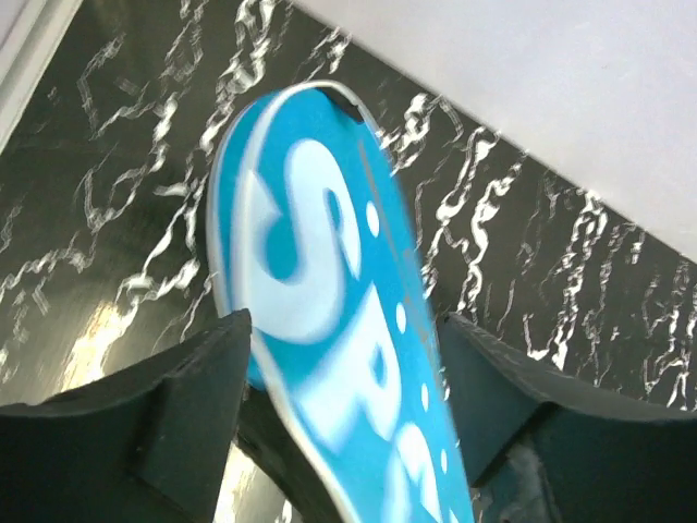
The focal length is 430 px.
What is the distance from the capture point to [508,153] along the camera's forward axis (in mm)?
431

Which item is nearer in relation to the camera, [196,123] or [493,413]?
[493,413]

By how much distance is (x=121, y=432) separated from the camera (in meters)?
0.067

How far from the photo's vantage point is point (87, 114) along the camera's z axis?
0.988 ft

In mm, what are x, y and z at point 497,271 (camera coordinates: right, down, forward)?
(148, 6, 427)

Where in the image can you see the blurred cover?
[316,251]

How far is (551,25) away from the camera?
0.283 metres

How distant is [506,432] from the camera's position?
8.8 centimetres

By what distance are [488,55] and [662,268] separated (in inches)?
14.57

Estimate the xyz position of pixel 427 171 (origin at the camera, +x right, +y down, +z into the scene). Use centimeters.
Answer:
(7.3, -8.8, 39.8)

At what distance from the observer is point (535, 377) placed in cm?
8.7

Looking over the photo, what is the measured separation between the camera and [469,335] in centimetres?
11.8

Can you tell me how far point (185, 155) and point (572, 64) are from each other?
297 mm

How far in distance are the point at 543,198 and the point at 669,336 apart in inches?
10.10

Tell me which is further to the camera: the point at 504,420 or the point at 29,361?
the point at 29,361

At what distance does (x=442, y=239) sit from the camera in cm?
40.5

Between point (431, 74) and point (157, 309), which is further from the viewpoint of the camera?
point (431, 74)

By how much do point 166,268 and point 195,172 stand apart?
77mm
